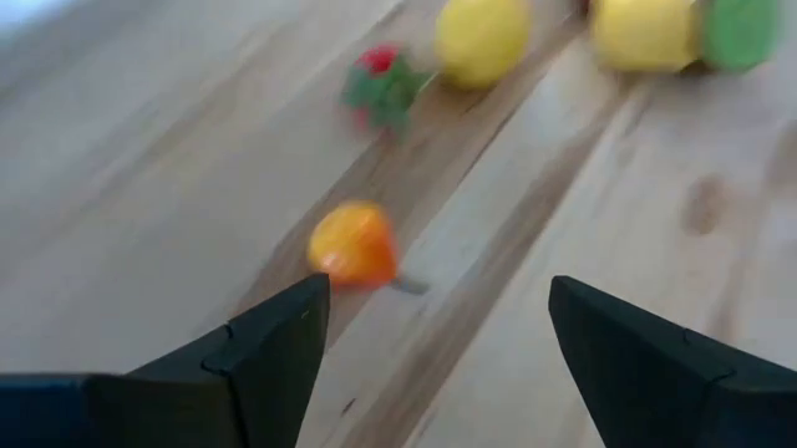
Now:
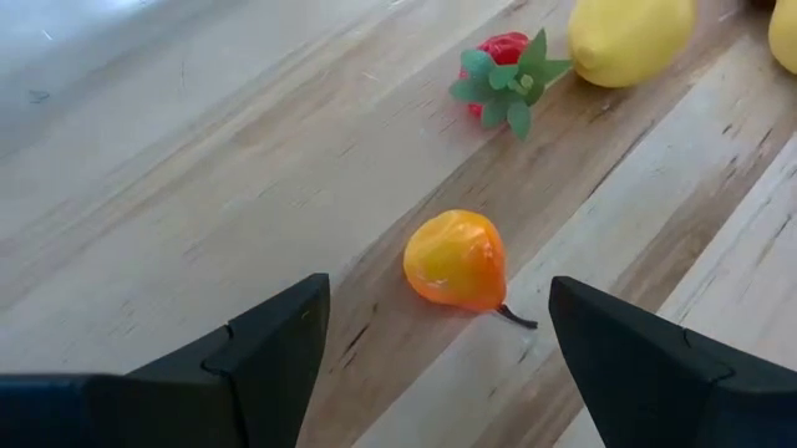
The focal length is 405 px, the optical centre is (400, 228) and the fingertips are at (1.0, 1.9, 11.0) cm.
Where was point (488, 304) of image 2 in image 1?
[386, 277]
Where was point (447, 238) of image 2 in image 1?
[344, 230]
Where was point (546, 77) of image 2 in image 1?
[415, 85]
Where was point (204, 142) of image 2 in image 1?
[121, 155]
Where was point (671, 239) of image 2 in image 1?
[531, 204]
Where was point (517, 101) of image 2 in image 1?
[394, 106]
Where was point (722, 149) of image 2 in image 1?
[566, 128]
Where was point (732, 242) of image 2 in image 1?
[576, 200]
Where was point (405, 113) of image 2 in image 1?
[300, 122]
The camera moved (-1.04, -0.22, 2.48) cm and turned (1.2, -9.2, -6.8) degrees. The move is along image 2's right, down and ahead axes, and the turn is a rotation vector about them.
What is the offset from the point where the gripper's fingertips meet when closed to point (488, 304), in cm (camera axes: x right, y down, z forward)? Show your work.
In image 1: (386, 277)
Lens distortion: small
Without the rotation = (386, 277) rotated by (-1.2, 9.2, 6.8) degrees = (445, 288)
Shift in x = 445 - 488 = -43 px
Pixels from centre = 445 - 400 = 45 px
Depth = (focal length × move right - pixels from centre × move ahead) / shift = (405 × (-1.04) - 45 × 2.48) / (-43) = (-421.2 - 111.6) / (-43) = -532.8 / (-43) = 12.4 cm
Right of the camera = (x - centre x) × depth / focal length = (488 - 400) × 12.4 / 405 = 2.7 cm
Down from the camera = (y - centre y) × depth / focal length = (304 - 228) × 12.4 / 405 = 2.3 cm
Offset = (right, down, depth) - fingertips = (2.7, 2.3, 12.4) - (1.0, 1.9, 11.0) = (1.7, 0.4, 1.4) cm
Between the fingers? maybe
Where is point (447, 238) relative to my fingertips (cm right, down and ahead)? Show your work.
In image 1: (344, 230)
Lens distortion: small
Without the rotation = (344, 230) rotated by (-1.2, 9.2, 6.8) degrees = (409, 236)
Shift in x = 409 - 447 = -38 px
Pixels from centre = 409 - 400 = 9 px
Depth = (focal length × move right - pixels from centre × move ahead) / shift = (405 × (-1.04) - 9 × 2.48) / (-38) = (-421.2 - 22.32) / (-38) = -443.52 / (-38) = 11.7 cm
Right of the camera = (x - centre x) × depth / focal length = (447 - 400) × 11.7 / 405 = 1.4 cm
Down from the camera = (y - centre y) × depth / focal length = (238 - 228) × 11.7 / 405 = 0.3 cm
Offset = (right, down, depth) - fingertips = (1.4, 0.3, 11.7) - (1.0, 1.9, 11.0) = (0.4, -1.6, 0.7) cm
Between the fingers? maybe
